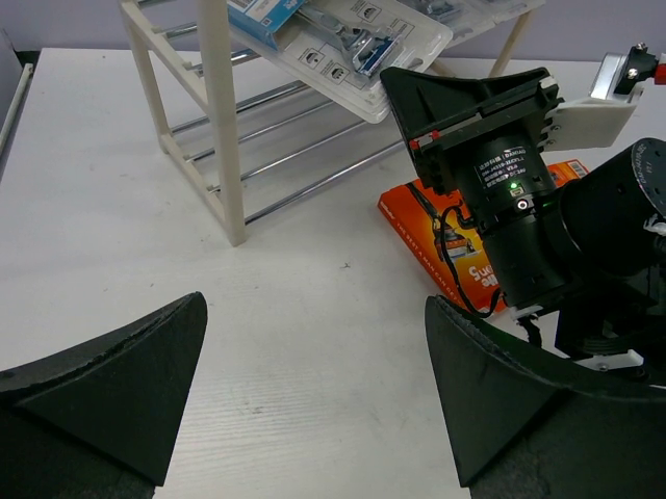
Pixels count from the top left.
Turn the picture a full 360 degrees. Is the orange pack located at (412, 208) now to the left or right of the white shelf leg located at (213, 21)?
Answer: Right.
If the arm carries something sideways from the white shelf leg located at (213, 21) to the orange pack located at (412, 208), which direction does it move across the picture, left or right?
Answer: Right.
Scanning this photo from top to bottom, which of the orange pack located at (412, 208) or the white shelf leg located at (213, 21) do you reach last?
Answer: The orange pack.
